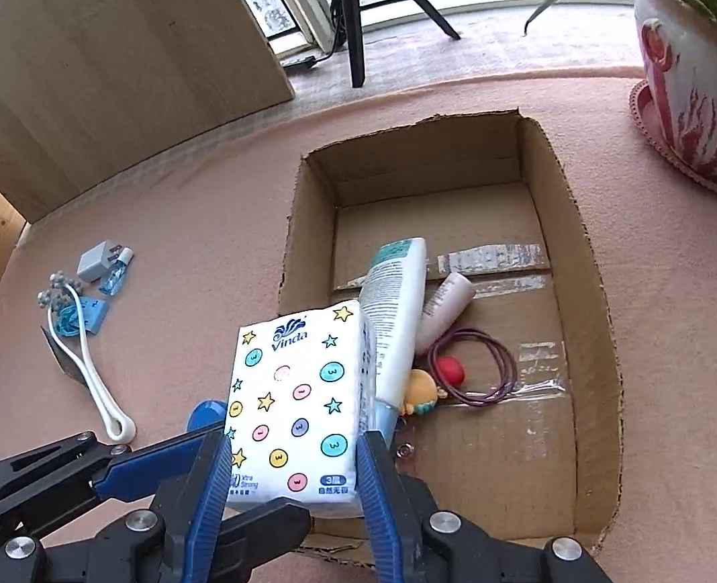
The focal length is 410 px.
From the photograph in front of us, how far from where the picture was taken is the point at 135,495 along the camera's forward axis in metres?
0.121

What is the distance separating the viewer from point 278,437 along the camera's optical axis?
12.5 cm

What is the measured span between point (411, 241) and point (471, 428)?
11.8 centimetres

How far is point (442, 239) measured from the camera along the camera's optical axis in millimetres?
288

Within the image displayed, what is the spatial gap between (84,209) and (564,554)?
658 millimetres

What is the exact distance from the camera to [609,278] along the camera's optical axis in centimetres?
24.1

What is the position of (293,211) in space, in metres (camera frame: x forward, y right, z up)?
(0.262, -0.041, 0.052)

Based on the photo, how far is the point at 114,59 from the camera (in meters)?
0.385

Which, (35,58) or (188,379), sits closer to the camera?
(188,379)

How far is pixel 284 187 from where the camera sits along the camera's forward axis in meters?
0.372

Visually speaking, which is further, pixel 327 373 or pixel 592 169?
pixel 592 169

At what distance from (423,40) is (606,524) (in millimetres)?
507

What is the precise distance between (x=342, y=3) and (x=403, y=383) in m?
0.385

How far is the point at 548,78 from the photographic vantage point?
0.346 m

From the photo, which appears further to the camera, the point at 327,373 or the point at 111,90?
the point at 111,90

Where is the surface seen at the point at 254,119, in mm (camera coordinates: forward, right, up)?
(457, -117, 209)

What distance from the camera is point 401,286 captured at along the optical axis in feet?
0.768

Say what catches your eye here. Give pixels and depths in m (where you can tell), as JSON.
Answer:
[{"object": "lotion bottle", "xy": [397, 300], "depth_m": 0.228}, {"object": "potted plant", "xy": [713, 72]}, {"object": "small tube", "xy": [448, 303], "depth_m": 0.242}, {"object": "white looped cord", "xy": [95, 381]}, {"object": "open cardboard box", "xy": [585, 300], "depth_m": 0.197}, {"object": "charger", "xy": [99, 263], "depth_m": 0.389}]
